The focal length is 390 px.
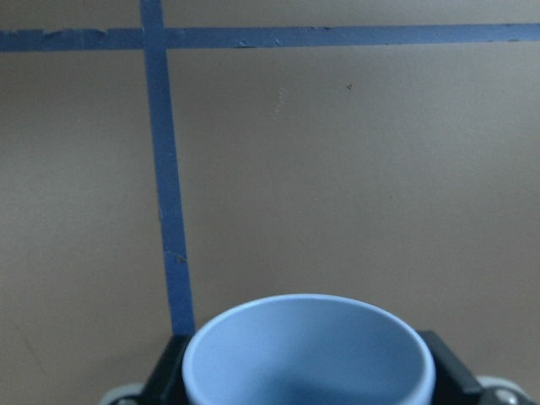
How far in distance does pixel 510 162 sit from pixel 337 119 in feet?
0.33

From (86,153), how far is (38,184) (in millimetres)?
24

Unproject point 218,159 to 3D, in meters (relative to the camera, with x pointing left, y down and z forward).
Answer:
(0.024, -0.021, 0.182)

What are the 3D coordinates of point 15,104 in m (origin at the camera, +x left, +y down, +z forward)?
(0.110, -0.043, 0.167)

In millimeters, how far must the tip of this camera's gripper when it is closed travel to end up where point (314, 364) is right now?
10

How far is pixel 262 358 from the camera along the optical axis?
0.16m

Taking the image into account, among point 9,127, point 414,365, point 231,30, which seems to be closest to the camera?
point 414,365

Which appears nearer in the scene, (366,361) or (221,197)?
(366,361)

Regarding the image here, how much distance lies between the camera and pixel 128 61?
6.97 inches

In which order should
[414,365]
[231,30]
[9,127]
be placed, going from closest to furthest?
[414,365] < [9,127] < [231,30]

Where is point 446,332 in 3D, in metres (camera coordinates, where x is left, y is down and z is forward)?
(-0.089, 0.065, 0.199)

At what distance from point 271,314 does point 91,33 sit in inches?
5.82

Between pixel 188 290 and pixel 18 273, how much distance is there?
0.07 metres

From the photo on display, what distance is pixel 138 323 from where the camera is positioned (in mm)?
171

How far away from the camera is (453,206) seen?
0.667ft

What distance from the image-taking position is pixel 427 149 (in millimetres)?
202

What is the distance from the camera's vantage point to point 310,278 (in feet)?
0.61

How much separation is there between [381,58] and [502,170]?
0.09 metres

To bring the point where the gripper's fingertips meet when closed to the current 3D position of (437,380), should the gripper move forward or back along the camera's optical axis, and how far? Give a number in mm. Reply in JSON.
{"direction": "back", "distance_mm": 34}

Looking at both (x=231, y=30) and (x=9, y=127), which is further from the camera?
(x=231, y=30)

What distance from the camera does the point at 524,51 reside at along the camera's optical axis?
0.22 metres

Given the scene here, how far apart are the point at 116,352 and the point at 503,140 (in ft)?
0.72

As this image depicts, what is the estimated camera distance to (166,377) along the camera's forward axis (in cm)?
11.7

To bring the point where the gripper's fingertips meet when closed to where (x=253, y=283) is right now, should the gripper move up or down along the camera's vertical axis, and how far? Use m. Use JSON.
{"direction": "up", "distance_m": 0.021}

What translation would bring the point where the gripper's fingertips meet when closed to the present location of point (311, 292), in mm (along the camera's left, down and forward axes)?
(-7, -16, 26)

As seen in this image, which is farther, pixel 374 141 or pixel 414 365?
pixel 374 141

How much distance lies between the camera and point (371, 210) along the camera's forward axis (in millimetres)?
195
